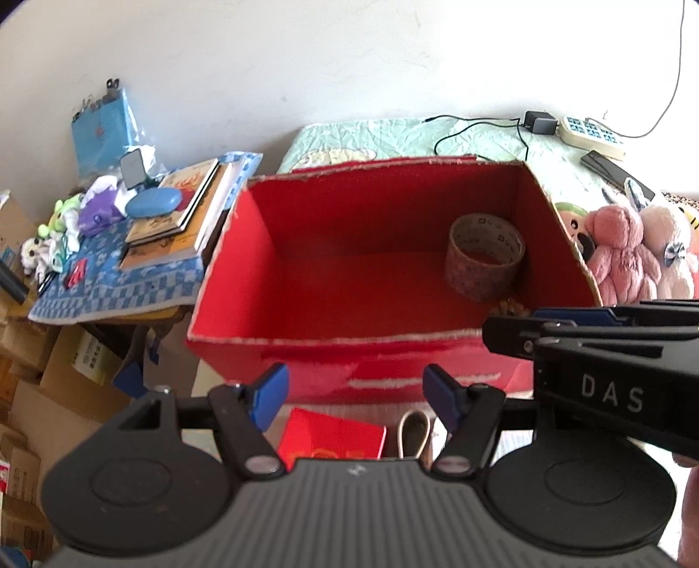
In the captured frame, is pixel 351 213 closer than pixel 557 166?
Yes

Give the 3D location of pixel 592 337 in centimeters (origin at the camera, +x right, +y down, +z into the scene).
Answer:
(7.7, 1.5, 8.7)

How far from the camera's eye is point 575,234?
0.963 feet

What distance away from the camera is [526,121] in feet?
1.808

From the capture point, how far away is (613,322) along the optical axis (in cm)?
11.5

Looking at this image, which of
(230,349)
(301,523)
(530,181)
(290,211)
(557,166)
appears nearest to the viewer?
(301,523)

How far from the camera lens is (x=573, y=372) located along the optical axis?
3.04 inches

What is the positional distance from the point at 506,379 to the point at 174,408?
0.239m

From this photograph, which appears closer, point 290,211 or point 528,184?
point 528,184

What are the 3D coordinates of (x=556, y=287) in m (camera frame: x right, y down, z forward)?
(0.168, -0.003, 0.242)

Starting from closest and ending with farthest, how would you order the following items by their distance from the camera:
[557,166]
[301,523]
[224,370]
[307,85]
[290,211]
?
[301,523]
[224,370]
[290,211]
[557,166]
[307,85]

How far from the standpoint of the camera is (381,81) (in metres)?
0.561

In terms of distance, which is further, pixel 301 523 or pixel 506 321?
pixel 506 321

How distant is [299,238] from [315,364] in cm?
20.5

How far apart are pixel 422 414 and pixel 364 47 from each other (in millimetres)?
629

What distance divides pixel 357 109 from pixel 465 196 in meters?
0.431

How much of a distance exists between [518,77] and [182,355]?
1137 millimetres

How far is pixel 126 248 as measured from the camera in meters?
0.500

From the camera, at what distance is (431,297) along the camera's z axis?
34.7cm

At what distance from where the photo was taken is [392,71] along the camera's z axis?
542mm

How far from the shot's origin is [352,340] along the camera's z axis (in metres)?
0.187

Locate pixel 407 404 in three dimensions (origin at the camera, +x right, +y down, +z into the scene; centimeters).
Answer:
(4.3, 10.3, 28.0)

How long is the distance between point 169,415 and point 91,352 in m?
1.308
